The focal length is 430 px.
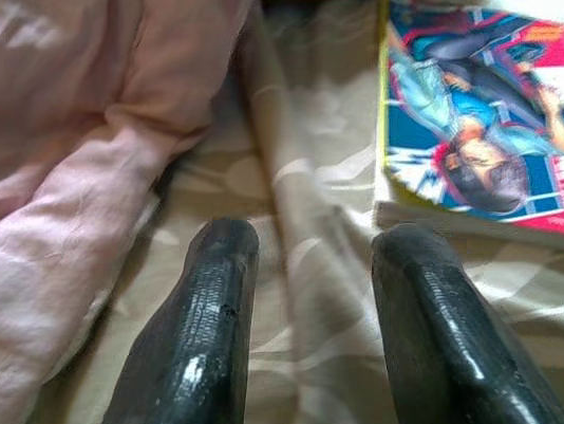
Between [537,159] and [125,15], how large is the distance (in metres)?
0.228

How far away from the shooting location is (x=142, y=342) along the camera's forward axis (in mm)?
63

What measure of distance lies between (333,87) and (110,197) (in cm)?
14.8

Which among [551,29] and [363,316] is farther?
[551,29]

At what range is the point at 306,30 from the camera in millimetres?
298

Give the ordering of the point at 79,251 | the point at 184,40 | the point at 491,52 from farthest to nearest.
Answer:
the point at 491,52, the point at 184,40, the point at 79,251

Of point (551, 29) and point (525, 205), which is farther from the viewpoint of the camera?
point (551, 29)

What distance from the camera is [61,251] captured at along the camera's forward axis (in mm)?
167

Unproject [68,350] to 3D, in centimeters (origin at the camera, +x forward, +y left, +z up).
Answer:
(16.2, 8.2, -5.3)

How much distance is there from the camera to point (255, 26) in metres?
0.268

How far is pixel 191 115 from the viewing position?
20.8cm

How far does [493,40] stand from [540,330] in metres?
0.218

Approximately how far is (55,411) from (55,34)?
0.155 m

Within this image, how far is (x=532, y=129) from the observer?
0.256 m

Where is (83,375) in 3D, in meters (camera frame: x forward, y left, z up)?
(0.161, 0.076, -0.063)

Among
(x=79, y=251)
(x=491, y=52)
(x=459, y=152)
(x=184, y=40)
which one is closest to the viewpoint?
(x=79, y=251)

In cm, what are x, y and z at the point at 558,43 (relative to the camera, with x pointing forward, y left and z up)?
(32.2, -20.9, 12.7)

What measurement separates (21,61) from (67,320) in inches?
4.38

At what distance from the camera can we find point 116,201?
18.2cm

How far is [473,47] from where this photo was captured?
12.01 inches

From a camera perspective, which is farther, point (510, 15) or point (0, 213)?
point (510, 15)

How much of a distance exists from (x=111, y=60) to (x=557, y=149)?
24.7 cm

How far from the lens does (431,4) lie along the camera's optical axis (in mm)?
334
